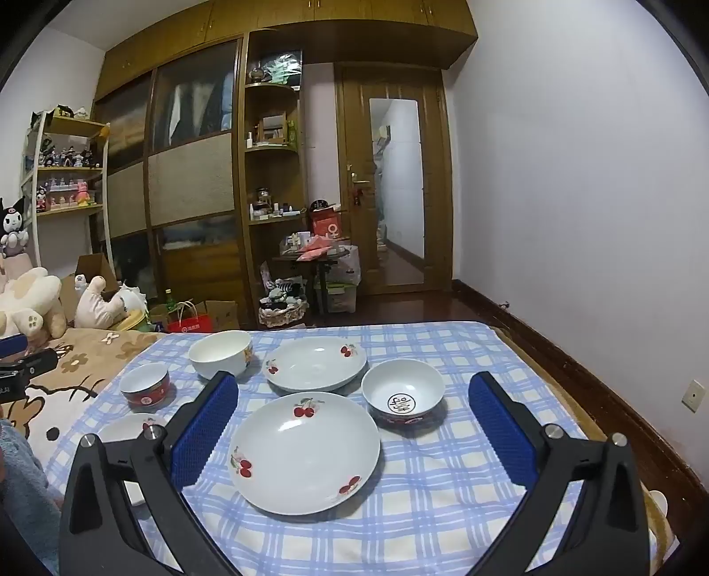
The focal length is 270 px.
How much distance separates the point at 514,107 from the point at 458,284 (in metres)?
1.498

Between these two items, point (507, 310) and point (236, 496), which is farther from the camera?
point (507, 310)

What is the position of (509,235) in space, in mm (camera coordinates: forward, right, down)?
(1440, 943, -356)

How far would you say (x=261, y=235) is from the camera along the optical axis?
1.613 metres

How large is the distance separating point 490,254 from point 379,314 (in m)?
0.884

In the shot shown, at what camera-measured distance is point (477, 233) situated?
183.7cm

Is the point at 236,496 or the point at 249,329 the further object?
the point at 249,329

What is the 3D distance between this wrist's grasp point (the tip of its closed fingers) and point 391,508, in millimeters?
203

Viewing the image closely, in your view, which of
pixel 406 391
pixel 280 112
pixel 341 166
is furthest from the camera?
pixel 341 166

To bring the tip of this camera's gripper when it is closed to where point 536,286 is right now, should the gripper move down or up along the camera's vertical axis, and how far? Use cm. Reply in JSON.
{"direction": "up", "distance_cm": 7.8}

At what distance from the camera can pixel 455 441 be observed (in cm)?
29.4

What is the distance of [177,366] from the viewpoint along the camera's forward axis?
50.3 centimetres

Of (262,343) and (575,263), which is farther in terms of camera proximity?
(575,263)

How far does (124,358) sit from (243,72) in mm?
1601

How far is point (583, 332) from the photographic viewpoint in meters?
0.872

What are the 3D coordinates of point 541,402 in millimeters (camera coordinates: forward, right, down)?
(341, 304, 175)

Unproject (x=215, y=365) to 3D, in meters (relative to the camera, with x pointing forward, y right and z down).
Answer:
(0.422, -0.241, 0.125)

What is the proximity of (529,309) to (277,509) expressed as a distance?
1525 mm

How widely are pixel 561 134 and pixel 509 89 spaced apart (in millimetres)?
518

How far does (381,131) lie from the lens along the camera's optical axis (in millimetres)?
1900

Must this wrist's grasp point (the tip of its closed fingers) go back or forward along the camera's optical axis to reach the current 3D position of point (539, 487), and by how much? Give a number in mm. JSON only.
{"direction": "back", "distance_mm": 88}

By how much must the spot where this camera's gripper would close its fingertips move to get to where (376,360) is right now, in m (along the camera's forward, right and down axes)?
(0.371, 0.042, 0.087)

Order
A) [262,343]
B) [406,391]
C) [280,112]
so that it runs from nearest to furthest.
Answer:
[406,391]
[262,343]
[280,112]

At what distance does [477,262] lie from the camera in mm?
1910

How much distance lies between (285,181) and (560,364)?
1883mm

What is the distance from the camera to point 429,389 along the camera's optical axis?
36.9 cm

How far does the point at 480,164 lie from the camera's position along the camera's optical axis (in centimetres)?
163.2
